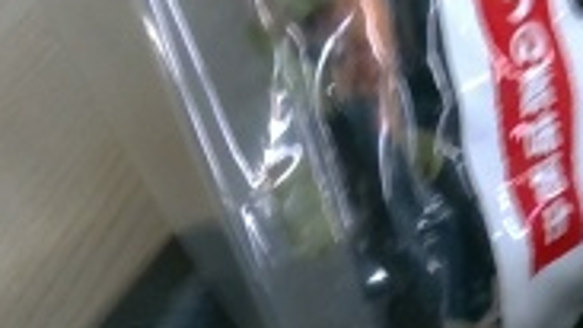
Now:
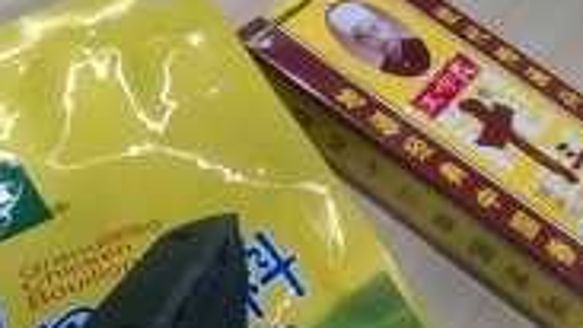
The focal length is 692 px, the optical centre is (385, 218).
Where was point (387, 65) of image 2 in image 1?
out of view
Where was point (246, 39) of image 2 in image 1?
out of view
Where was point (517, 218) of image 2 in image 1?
out of view
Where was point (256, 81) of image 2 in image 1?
out of view
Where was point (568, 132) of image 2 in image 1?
out of view
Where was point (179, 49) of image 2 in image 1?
out of view
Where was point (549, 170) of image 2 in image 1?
out of view
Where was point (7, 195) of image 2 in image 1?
out of view
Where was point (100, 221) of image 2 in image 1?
out of view
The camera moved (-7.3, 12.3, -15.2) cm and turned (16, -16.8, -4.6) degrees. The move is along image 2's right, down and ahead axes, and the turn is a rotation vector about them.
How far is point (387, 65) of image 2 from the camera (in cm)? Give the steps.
Same point in image 1: out of view, so can't triangulate
Estimated depth ≈ 18.6 cm
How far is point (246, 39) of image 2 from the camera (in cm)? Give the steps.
Same point in image 1: out of view, so can't triangulate
Estimated depth ≈ 17.9 cm
